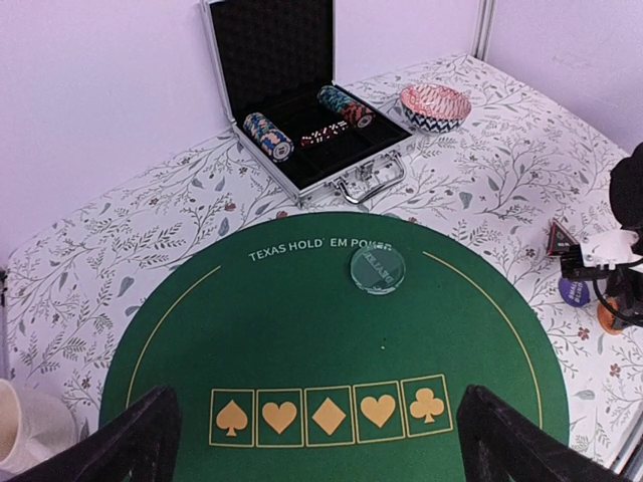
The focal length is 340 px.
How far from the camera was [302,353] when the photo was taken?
0.320m

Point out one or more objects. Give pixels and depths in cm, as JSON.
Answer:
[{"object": "white cloth", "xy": [151, 231], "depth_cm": 43.1}]

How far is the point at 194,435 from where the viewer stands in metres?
0.271

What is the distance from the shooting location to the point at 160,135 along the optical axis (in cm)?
48.9

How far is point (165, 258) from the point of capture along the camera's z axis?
0.401 metres

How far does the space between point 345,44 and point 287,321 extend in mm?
502

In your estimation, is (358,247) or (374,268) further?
(358,247)

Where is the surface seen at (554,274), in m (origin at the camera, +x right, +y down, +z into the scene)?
(0.290, 0.047, 0.352)

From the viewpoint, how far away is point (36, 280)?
389mm

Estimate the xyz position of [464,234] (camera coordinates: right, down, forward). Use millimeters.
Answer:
(181, -2, 399)

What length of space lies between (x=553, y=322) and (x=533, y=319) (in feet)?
0.089

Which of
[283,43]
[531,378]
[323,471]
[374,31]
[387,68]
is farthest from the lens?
[387,68]

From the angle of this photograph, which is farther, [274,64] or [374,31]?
[374,31]

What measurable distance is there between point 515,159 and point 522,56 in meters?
0.418

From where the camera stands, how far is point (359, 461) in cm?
25.3

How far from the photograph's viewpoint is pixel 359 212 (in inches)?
16.76

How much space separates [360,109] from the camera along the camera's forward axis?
502 millimetres

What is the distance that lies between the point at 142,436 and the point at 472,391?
93 millimetres
